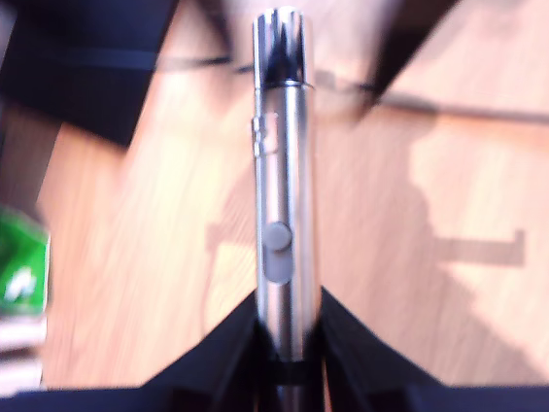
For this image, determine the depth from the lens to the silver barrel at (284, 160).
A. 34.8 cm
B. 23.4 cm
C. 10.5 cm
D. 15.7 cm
C
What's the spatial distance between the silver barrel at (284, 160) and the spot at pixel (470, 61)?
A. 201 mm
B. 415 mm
A
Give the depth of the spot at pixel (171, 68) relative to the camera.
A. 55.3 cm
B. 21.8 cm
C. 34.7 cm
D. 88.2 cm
C
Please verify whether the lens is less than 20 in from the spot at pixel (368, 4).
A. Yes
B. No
A
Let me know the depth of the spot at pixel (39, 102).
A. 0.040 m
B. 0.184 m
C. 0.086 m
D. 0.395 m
D
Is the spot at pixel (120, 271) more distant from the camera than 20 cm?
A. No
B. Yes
B
